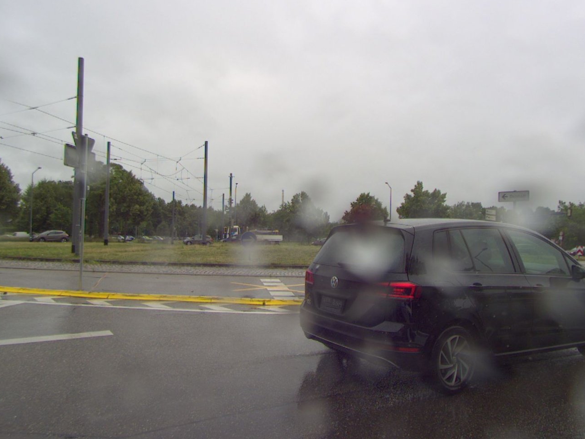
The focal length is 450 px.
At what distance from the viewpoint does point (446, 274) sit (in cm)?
415

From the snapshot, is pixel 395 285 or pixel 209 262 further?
pixel 209 262

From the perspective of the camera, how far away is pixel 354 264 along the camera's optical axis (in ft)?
12.2

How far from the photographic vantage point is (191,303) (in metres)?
8.06

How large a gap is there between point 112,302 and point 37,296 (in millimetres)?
1600

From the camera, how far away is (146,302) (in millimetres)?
7830

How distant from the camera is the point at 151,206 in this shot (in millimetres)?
71377

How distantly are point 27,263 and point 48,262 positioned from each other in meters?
0.59

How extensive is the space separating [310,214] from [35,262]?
63740mm

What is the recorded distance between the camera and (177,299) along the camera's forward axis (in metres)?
8.19

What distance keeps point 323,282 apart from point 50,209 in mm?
76842

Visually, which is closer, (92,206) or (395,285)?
(395,285)

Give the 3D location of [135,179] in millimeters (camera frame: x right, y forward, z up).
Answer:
(-25767, 71286, 6343)

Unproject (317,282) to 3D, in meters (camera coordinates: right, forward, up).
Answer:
(0.22, 4.00, -0.54)

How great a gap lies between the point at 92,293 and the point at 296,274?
5.55m

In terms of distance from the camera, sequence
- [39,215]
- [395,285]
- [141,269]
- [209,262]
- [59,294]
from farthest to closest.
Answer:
[39,215]
[209,262]
[141,269]
[59,294]
[395,285]

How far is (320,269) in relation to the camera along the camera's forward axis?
166 inches

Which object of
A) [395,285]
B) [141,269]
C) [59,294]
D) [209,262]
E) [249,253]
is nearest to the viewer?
[395,285]

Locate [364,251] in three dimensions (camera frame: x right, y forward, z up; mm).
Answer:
(621, 3956, -271)

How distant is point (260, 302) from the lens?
8.35 metres

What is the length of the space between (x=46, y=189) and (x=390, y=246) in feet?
257

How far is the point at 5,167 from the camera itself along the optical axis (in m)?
57.7

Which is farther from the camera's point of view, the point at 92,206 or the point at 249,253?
the point at 92,206
